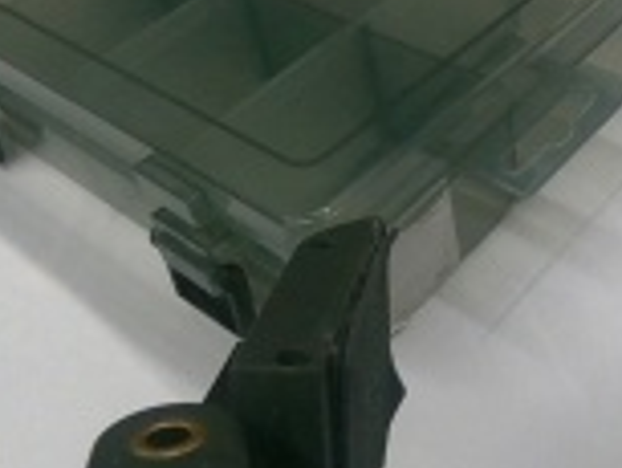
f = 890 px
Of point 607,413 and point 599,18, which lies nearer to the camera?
Comparing how far point 607,413 and point 599,18 are from the camera, the nearer is point 607,413.

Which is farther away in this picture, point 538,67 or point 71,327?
Of point 538,67 and point 71,327, the more distant from the viewpoint is point 71,327.

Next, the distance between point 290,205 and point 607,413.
A string stretched from point 290,205 to point 607,413 would measure 8.1 cm.

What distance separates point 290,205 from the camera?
Point 290,205 lies at roughly 17.6 cm from the camera.

